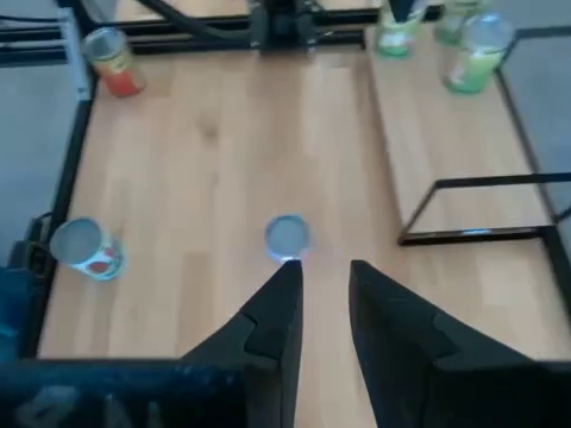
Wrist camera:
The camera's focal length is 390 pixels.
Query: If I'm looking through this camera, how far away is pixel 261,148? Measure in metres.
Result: around 0.648 metres
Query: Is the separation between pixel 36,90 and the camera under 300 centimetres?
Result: yep
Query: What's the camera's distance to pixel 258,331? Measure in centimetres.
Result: around 6.4 centimetres
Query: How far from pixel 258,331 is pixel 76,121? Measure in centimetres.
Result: around 74.2 centimetres
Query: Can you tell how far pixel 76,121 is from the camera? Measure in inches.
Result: around 26.8 inches
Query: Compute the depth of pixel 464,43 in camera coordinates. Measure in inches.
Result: around 21.8 inches
